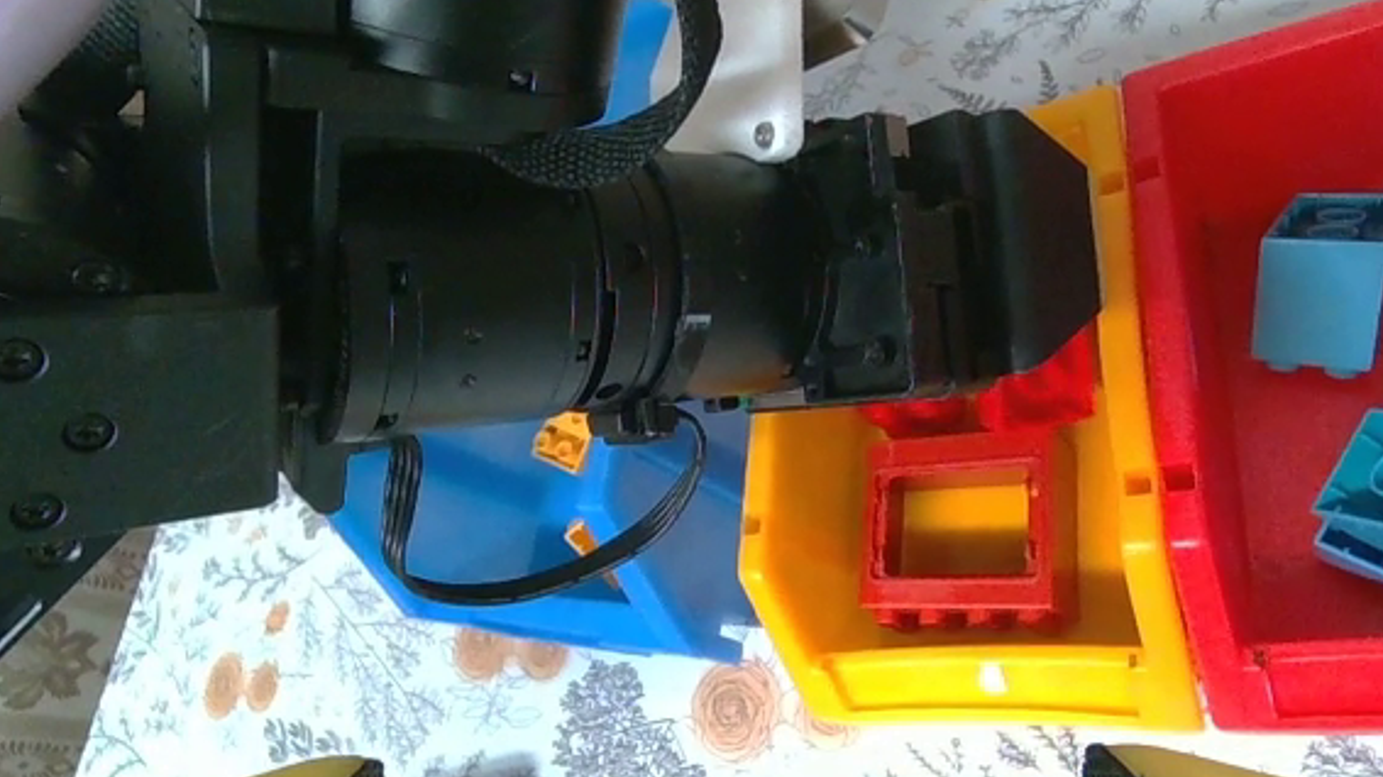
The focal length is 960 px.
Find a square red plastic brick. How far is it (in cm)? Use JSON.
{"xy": [956, 590], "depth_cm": 30.0}
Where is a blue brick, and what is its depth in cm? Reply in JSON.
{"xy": [1328, 260], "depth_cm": 26.6}
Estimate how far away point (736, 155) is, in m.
0.212
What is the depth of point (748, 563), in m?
0.292
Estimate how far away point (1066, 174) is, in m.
0.226
